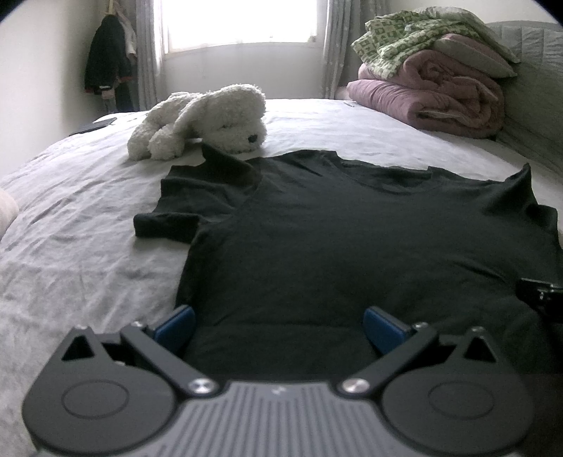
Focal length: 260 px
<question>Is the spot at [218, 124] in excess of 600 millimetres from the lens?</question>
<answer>No.</answer>
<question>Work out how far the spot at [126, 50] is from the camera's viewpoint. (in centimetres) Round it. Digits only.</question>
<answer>141</answer>
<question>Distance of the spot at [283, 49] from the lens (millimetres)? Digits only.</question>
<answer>1765</answer>
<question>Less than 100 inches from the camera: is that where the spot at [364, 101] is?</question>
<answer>Yes.</answer>
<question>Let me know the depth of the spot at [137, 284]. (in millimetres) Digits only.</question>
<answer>168</answer>
